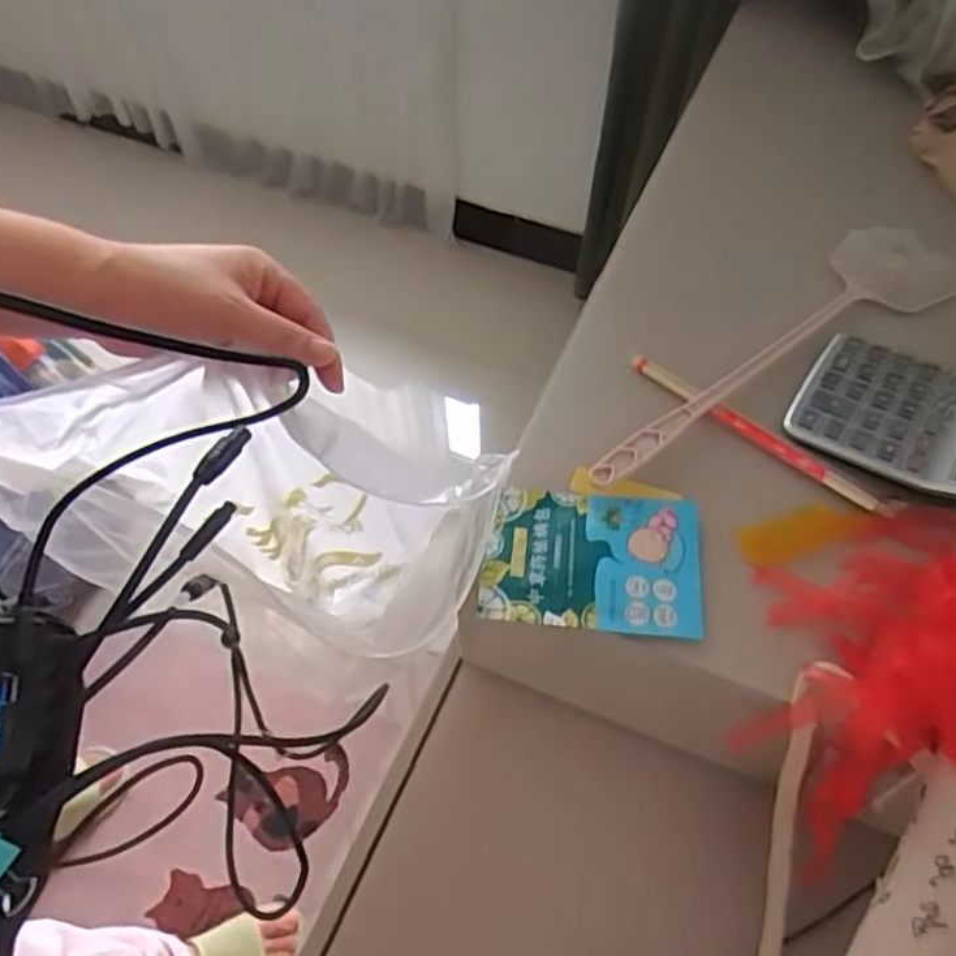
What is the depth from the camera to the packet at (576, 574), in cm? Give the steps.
Edge pixels: (486, 551), (702, 570)
True span across the view ≈ 15.5 cm
Span in the image = √((702 - 486)² + (570 - 551)²) = 217 px
Focal length ≈ 810 px
Distance = focal length · true span / span in the image = 810 · 15.5 / 217 = 57.9 cm
